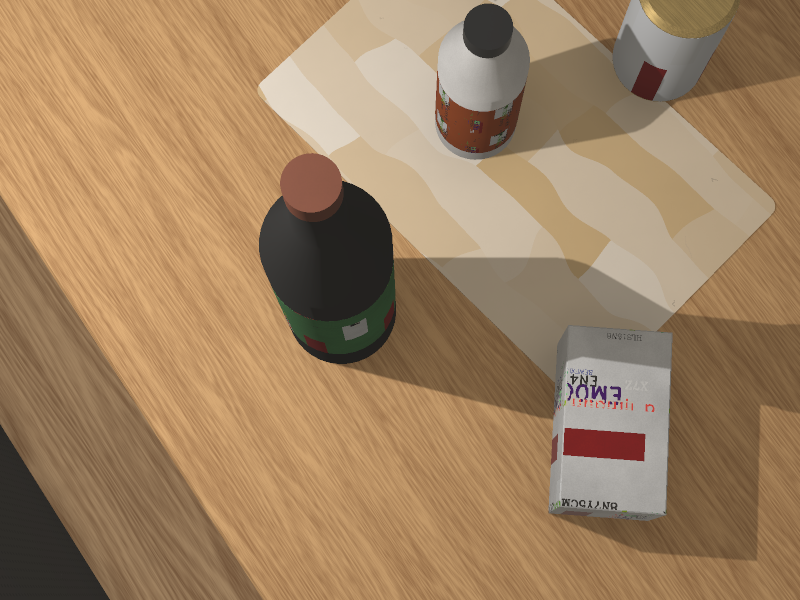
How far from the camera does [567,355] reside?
0.870 metres

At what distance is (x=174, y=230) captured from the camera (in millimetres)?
962

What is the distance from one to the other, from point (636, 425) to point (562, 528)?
10.2 cm

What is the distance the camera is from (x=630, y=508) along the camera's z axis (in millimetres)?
848

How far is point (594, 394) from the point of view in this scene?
2.834ft

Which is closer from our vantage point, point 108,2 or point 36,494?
point 108,2

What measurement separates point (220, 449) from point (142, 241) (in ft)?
0.522

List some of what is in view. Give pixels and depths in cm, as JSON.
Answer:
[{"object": "can", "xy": [669, 44], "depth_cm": 87.8}]

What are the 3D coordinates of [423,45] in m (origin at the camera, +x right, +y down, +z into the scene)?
(0.017, -0.186, 0.989)

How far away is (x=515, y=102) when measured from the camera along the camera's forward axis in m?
0.884

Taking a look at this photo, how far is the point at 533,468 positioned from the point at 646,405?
10.2 cm

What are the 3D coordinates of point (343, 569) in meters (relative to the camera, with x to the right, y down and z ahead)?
(-0.038, 0.181, 0.911)

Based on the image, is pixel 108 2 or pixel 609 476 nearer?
pixel 609 476

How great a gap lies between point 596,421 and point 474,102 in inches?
8.54

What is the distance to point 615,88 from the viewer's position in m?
0.981

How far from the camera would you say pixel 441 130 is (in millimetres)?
952

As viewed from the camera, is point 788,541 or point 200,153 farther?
point 200,153

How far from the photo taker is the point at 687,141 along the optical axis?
972 millimetres
